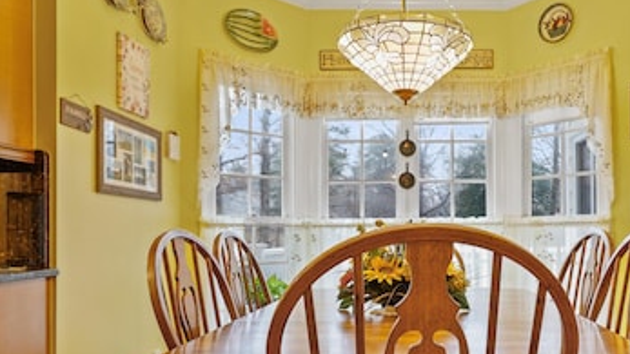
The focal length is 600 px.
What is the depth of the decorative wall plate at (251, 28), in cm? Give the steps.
Endpoints: (224, 16), (278, 44)
Real size ≈ 40.1 cm
Size in pixels = √((278 - 224)² + (44 - 16)²) = 61 px
Depth = focal length · real size / size in pixels = 600 · 40.1 / 61 = 394.4 cm
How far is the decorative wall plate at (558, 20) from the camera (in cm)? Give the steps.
Endpoints: (556, 2), (556, 43)
Real size ≈ 27.0 cm
Size in pixels = 43 - 2 = 41 px
Depth = focal length · real size / size in pixels = 600 · 27.0 / 41 = 395.1 cm
